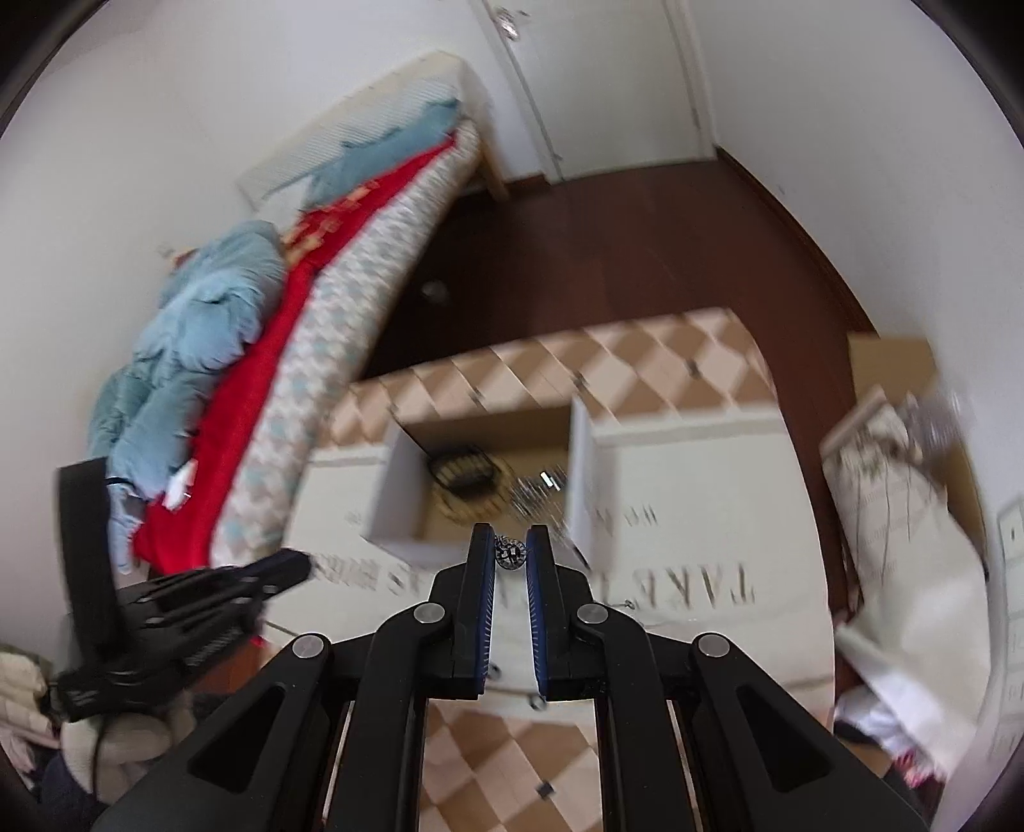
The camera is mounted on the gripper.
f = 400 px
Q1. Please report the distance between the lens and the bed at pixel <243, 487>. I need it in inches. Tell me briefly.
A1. The bed at pixel <243, 487> sits about 19.8 inches away.

